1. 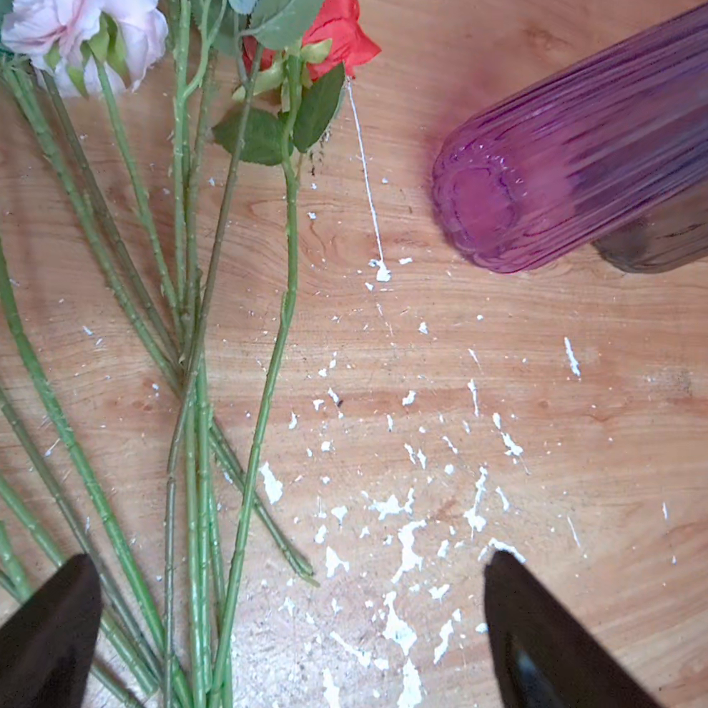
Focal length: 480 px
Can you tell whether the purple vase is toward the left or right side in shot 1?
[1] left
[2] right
[2]
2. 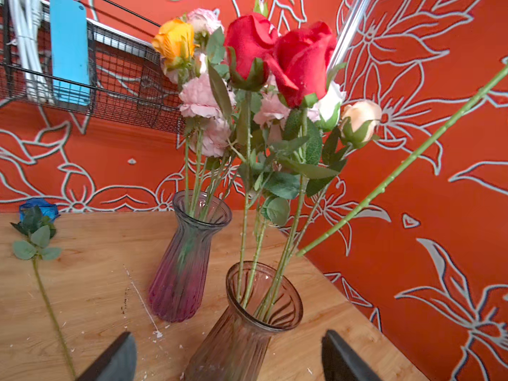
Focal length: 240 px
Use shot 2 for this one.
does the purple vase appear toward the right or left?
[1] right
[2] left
[2]
